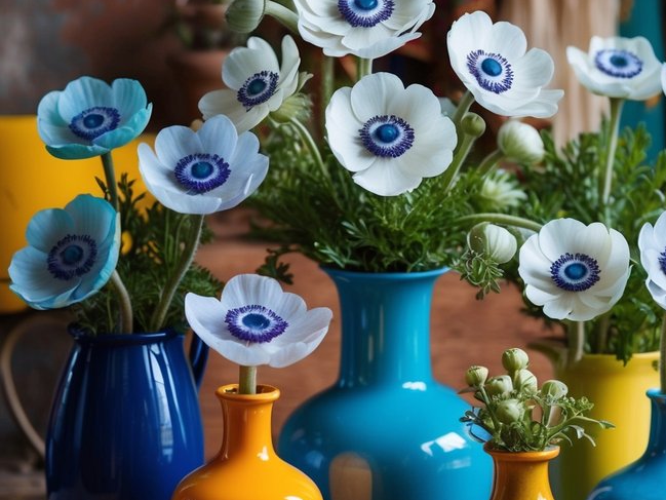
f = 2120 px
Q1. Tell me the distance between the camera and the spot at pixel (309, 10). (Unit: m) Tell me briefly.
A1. The camera is 1.19 m from the spot at pixel (309, 10).

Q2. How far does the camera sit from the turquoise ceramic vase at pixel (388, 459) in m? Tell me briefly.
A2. Its depth is about 1.22 m.

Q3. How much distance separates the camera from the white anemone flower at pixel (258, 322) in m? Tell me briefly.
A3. Its depth is about 1.13 m.

